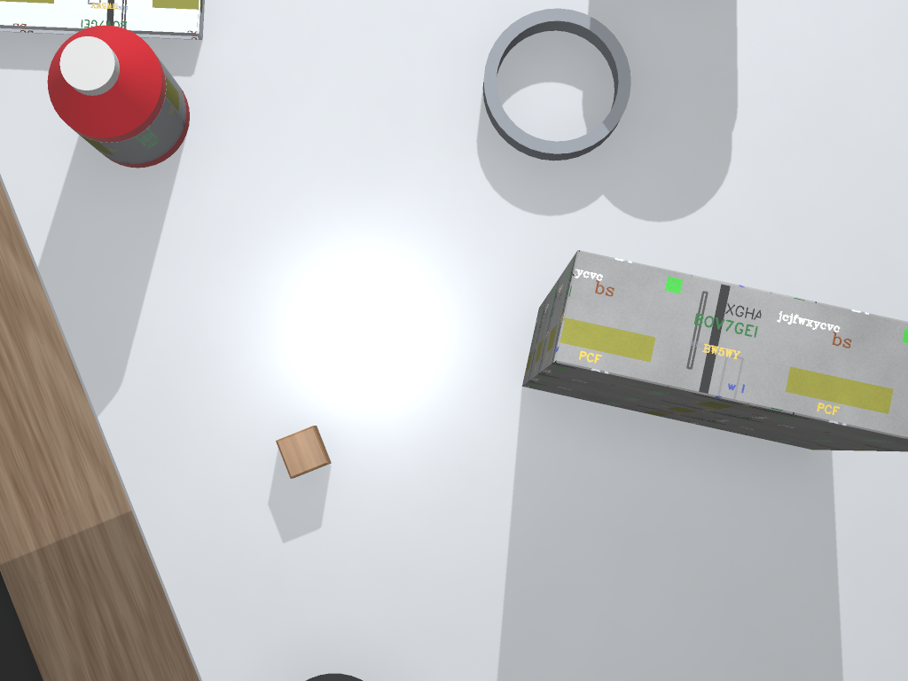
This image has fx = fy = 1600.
Distance of the bottle @ (119, 96) from the lens? Use inches. Just the number.
Answer:
35.2
Under 10in from the camera, the box @ (722, 356)?
Answer:
No.
Could you check which is nearer to the camera, the spot at pixel (520, 424) or the spot at pixel (797, 402)?
Answer:
spot at pixel (797, 402)
